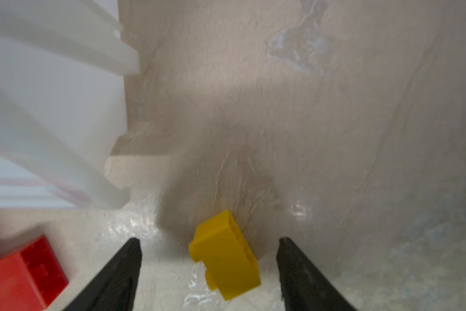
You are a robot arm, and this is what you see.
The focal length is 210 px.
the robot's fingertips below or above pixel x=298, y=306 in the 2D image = Above.
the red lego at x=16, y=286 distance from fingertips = 4.2 inches.
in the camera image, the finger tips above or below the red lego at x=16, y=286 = Above.
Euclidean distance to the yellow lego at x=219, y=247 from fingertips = 0.3 inches.
